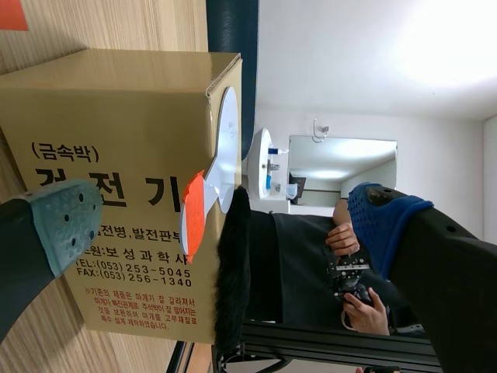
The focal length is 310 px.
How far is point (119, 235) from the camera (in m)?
0.16
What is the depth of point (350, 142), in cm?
262.0
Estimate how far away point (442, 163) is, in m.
2.48
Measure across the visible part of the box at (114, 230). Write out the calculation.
Physical size: about 19.0 cm
Edges: (111, 331), (122, 51)
Apparent size = sqrt((122 - 111)^2 + (331 - 51)^2) = 280 px
